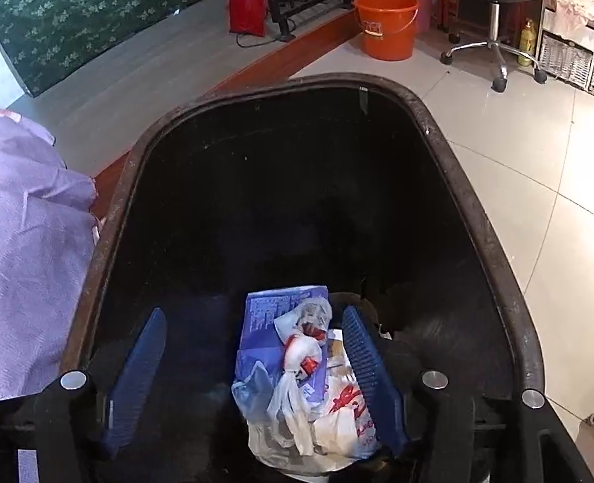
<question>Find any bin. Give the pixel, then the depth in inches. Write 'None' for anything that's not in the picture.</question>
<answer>x=475, y=207, 6.4 inches</answer>
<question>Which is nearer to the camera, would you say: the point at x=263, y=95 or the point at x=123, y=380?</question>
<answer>the point at x=123, y=380</answer>
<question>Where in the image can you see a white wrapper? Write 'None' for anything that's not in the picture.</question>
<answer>x=313, y=404</answer>
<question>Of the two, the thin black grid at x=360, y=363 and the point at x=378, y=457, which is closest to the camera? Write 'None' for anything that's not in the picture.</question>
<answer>None</answer>
